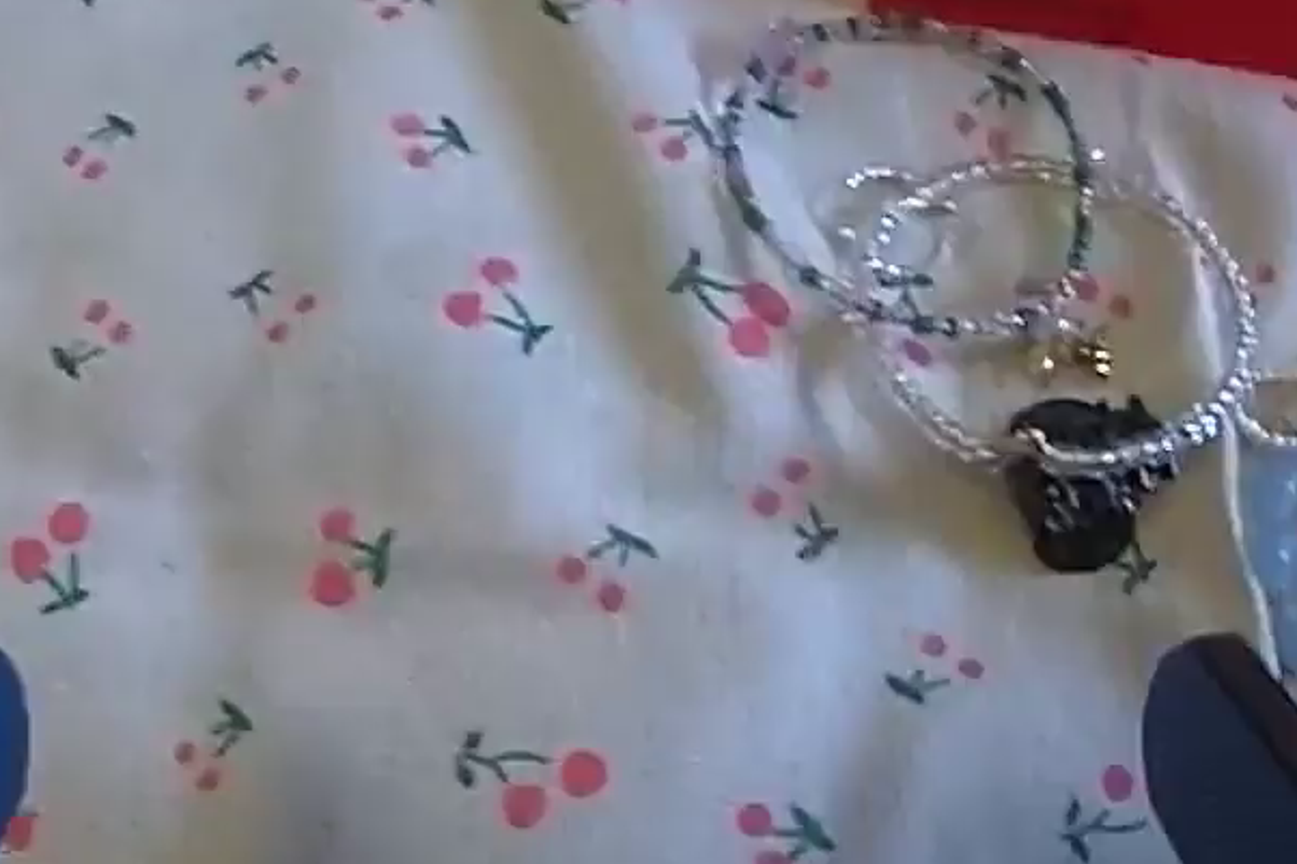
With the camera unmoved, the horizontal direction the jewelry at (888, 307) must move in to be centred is left.
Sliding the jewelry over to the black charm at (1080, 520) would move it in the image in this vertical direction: down.
